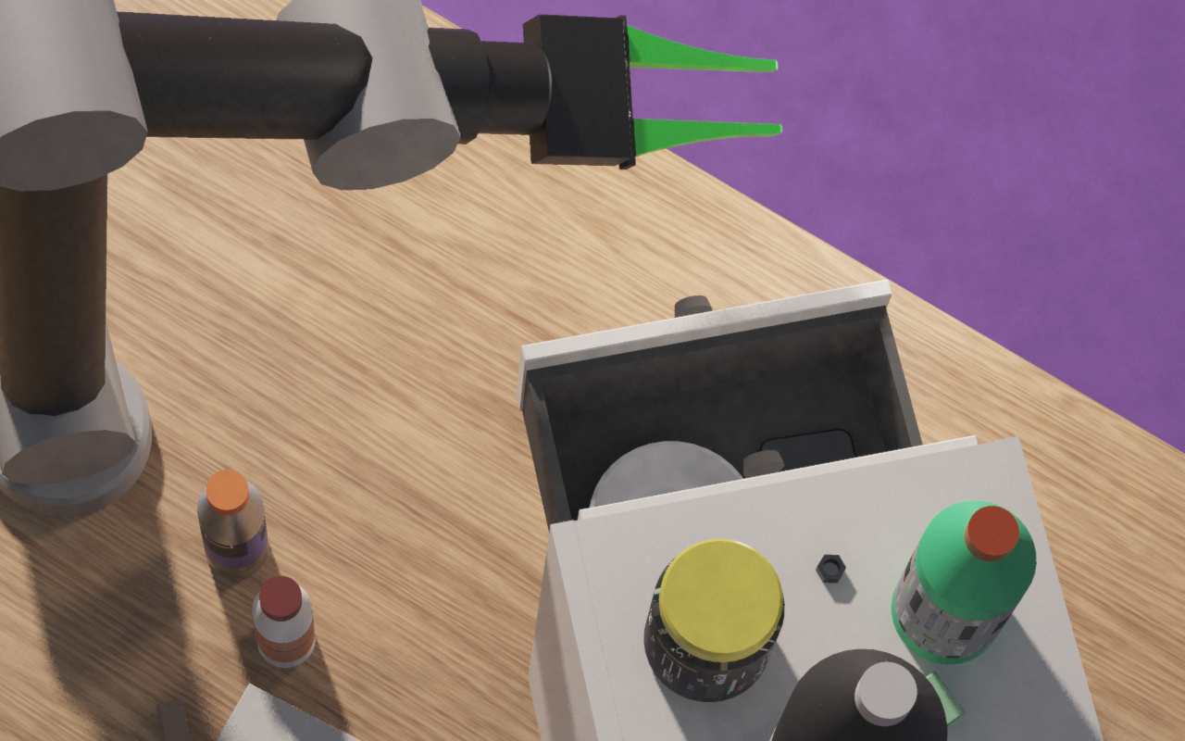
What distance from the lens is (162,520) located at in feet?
7.522

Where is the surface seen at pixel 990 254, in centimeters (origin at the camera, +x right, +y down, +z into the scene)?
(41.5, -12.1, 319.0)

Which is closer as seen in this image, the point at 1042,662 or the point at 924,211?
the point at 1042,662

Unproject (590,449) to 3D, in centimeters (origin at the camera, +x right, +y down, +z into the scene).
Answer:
(-0.2, 5.7, 218.8)

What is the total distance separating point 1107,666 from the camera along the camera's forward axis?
7.529 feet

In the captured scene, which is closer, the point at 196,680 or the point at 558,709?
the point at 558,709

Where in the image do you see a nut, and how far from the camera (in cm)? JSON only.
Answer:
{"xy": [834, 560], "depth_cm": 191.6}

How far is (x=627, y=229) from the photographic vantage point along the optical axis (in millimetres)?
2399

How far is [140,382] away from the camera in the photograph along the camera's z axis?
233.1 centimetres

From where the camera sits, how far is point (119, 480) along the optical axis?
2.268 meters

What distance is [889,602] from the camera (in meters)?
1.915

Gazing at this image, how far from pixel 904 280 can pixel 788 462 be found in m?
1.020

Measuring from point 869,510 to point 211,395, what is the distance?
614 mm

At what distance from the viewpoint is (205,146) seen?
94.62 inches

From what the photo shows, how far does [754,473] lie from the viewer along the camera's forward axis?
2.006 m

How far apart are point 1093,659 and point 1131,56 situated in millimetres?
1148

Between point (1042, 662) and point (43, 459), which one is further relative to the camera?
point (43, 459)

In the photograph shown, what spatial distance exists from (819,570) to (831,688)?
11.71 inches
